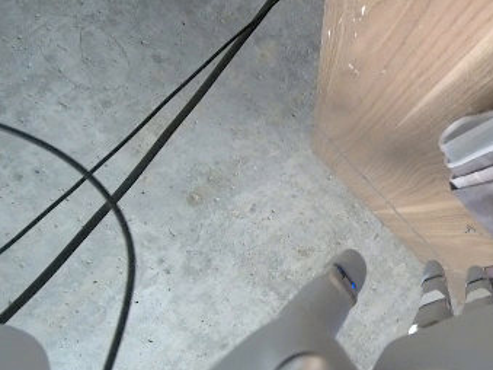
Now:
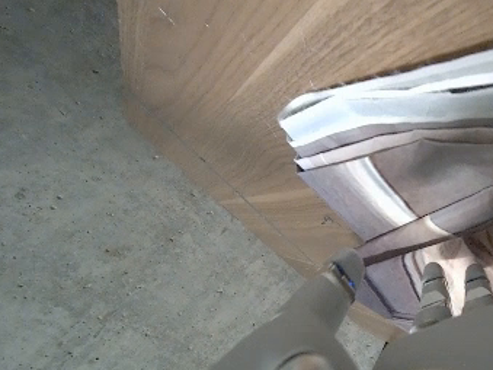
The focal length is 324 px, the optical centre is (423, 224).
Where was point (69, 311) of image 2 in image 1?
[277, 294]
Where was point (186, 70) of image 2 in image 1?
[363, 108]
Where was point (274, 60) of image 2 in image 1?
[437, 92]
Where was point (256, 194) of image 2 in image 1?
[406, 205]
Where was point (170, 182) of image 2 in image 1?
[339, 196]
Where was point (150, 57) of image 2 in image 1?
[336, 101]
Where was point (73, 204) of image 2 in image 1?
[280, 215]
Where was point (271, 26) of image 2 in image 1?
[438, 65]
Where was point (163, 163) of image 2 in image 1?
[334, 181]
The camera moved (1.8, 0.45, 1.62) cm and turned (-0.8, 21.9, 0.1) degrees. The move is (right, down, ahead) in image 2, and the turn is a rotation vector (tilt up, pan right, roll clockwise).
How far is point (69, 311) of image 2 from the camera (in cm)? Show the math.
In image 1: (277, 294)
Lens distortion: small, but non-square pixels can throw off triangulation
Depth by eye ≈ 63.1 cm
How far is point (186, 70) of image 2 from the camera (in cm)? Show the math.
In image 1: (363, 108)
Lens distortion: small, but non-square pixels can throw off triangulation
Depth by eye ≈ 30.9 cm
